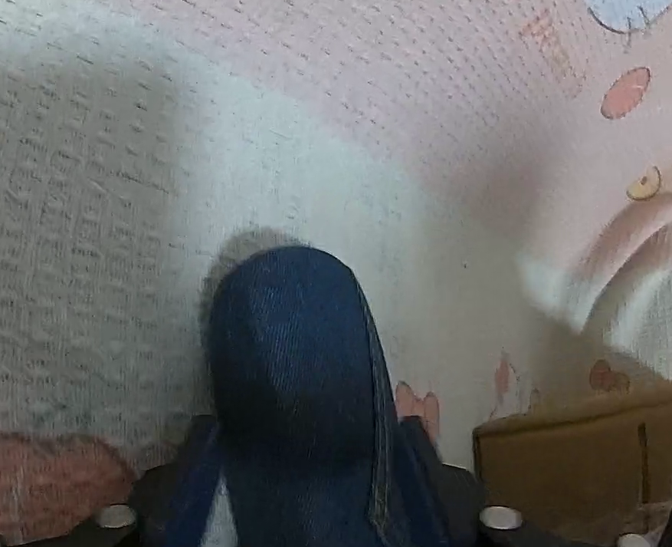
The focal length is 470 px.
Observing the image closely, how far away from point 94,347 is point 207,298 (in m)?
0.042

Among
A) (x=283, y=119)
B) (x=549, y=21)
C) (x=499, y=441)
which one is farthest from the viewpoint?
(x=499, y=441)

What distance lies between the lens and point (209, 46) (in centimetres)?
16.0

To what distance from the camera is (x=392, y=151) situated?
261 millimetres

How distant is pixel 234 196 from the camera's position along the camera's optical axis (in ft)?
0.523

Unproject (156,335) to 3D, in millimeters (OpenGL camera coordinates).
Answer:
(-49, -17, -122)

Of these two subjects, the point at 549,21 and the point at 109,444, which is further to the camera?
the point at 549,21

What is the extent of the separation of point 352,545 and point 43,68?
16.5 centimetres

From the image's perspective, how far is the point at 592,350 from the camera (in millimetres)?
528

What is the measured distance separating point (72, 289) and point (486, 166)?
0.289 metres

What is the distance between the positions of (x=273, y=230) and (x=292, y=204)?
1.7 centimetres

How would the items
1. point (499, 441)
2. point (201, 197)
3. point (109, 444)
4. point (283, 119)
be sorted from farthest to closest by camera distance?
1. point (499, 441)
2. point (283, 119)
3. point (201, 197)
4. point (109, 444)

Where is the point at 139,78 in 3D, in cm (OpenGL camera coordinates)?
(-6.2, 6.3, -13.2)

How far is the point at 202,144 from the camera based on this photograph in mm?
150

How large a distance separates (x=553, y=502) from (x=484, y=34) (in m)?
0.294

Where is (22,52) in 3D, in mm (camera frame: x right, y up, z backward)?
(-85, 62, -97)

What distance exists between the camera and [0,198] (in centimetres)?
9.0

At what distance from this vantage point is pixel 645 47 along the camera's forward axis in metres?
0.286

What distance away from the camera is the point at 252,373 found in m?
0.127

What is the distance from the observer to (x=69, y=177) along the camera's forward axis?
10.7cm

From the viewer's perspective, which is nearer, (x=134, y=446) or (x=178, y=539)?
(x=178, y=539)

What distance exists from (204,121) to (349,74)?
3.45 inches

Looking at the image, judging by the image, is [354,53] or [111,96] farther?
[354,53]
